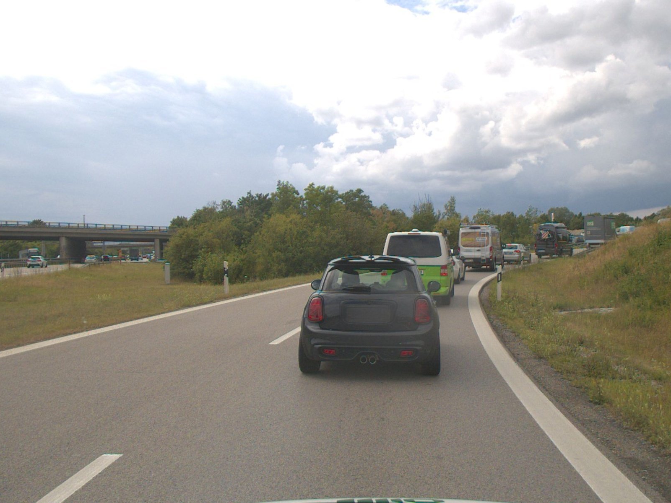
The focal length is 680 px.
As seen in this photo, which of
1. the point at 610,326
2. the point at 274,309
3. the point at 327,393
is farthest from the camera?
the point at 274,309

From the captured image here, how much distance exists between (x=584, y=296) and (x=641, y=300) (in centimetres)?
368

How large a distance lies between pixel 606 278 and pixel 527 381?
1601cm

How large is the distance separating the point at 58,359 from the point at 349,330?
169 inches

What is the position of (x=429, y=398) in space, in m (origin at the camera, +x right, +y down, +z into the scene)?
(1.00, 1.49, 7.19)

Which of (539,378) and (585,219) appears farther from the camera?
(585,219)

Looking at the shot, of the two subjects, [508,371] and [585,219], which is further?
[585,219]

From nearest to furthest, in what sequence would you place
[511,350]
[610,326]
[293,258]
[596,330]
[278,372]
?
[278,372] < [511,350] < [596,330] < [610,326] < [293,258]

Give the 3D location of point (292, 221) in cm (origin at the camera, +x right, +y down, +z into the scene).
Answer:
(-344, -230, 5367)

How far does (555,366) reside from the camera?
9205 millimetres

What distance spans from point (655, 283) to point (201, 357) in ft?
36.5

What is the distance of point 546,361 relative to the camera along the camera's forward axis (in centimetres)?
973

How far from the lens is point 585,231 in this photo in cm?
7278

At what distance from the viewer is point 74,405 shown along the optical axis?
6710 millimetres

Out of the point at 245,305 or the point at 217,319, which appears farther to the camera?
the point at 245,305

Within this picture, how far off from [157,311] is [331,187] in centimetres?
4833

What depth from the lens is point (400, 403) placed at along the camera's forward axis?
6.88 m

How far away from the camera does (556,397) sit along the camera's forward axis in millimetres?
7035

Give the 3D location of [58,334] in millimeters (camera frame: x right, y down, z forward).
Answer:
(-4805, 1369, 11907)

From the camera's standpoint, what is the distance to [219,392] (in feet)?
23.9

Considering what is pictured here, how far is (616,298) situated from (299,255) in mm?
30096

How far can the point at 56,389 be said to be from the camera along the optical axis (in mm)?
7354

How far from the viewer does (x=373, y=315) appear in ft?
25.7
